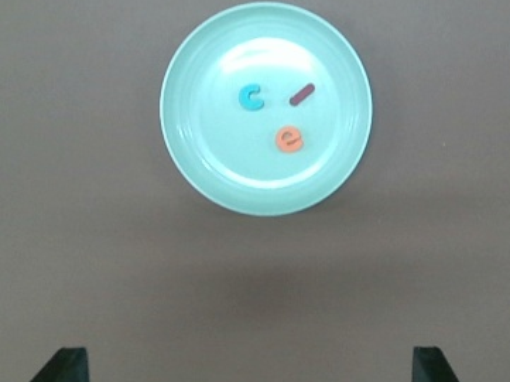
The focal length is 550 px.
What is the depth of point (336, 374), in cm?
56.6
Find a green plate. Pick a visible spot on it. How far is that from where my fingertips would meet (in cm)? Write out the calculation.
Where the fingertips would meet: at (252, 359), depth ~ 16.4 cm
Green plate: at (240, 160), depth ~ 53.4 cm
Forward = object depth - fingertip depth = 53.4 - 16.4 = 37.0 cm
Right of the fingertips ~ -3.5 cm
Down from the fingertips ~ -5.4 cm
Total distance = sqrt(forward**2 + right**2 + down**2) = sqrt(37.0**2 + (-3.5)**2 + (-5.4)**2) = 37.6 cm
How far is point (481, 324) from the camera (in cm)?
55.7
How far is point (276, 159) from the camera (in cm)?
53.4
